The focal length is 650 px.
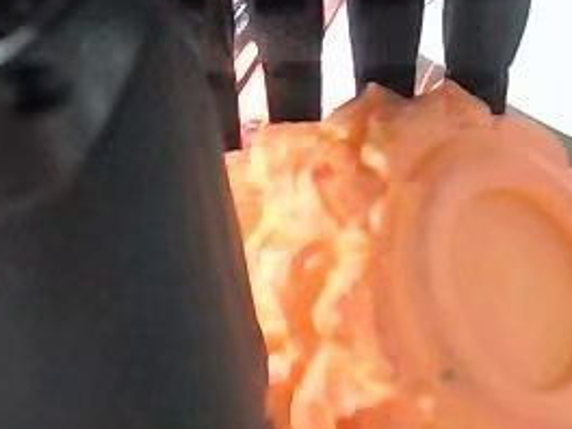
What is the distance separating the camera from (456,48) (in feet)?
0.377

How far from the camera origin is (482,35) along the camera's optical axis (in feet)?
0.362

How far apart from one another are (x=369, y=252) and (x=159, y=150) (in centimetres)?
4.4

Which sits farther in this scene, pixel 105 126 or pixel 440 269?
pixel 440 269

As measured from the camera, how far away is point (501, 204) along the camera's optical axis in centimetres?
9.8

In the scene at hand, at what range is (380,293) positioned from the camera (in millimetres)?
87

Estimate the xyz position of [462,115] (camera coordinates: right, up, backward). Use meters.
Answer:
(0.028, 0.016, -0.101)

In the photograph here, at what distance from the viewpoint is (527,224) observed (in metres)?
0.099

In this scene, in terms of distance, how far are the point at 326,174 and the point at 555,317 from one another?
41mm

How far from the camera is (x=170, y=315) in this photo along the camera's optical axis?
0.182ft

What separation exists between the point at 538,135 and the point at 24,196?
8.5cm

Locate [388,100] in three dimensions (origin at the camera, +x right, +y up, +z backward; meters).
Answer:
(0.016, 0.018, -0.103)

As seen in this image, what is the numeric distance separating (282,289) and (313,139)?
0.082ft

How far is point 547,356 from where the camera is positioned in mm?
96

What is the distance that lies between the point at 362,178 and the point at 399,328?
0.073ft

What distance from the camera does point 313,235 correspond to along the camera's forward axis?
9.4 centimetres

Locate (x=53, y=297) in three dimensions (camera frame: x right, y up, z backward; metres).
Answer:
(-0.017, -0.006, -0.049)

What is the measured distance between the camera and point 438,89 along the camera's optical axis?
0.106 metres

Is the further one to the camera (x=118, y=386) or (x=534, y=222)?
(x=534, y=222)

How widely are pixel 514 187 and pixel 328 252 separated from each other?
0.032 m

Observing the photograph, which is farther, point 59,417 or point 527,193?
point 527,193
